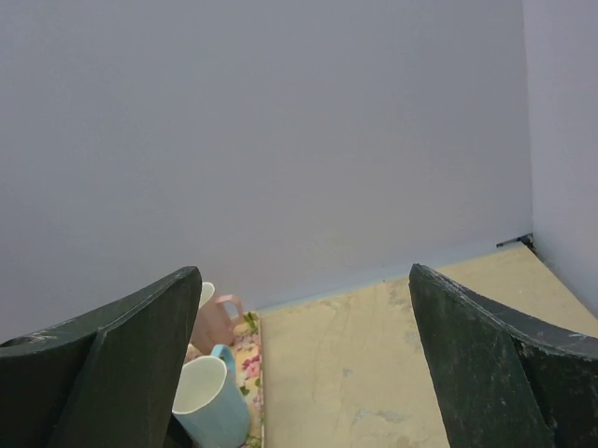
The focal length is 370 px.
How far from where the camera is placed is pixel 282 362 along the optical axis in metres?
0.587

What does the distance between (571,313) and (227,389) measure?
0.464 m

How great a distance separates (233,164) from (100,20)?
266 mm

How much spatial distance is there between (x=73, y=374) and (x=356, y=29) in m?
0.544

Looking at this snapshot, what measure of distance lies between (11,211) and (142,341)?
743mm

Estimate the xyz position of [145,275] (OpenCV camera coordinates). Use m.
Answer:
(-0.318, 0.091, 0.722)

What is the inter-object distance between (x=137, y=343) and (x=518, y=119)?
24.88 inches

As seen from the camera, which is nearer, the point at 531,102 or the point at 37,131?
the point at 531,102

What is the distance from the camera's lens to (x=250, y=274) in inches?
28.19

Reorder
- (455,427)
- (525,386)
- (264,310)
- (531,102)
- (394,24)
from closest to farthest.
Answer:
(525,386), (455,427), (394,24), (531,102), (264,310)

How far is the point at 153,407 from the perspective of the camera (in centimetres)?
10.6

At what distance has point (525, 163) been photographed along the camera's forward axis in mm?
600

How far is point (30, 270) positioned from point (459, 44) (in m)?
0.861

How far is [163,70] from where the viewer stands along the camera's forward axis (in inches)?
20.94

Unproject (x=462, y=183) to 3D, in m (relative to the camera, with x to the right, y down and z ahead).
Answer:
(0.263, -0.078, 0.618)

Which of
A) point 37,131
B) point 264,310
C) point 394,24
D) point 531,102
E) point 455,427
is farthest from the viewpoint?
point 264,310

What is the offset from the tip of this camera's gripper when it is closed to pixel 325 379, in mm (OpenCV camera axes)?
(29, 200, 384)

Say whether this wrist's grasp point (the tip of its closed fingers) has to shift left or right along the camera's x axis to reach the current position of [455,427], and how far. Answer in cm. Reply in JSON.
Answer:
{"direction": "right", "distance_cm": 4.4}

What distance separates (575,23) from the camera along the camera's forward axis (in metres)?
0.404

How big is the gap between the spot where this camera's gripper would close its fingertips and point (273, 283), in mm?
586

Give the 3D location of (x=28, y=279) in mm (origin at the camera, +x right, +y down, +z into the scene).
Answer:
(-560, 100, 731)

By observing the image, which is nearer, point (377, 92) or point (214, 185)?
point (377, 92)

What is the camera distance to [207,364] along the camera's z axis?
1.558 ft

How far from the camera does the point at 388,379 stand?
0.499 metres

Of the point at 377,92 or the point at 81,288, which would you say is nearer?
the point at 377,92

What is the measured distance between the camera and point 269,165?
60.6cm

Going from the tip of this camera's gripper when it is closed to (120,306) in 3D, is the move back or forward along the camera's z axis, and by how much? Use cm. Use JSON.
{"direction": "back", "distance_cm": 5.1}
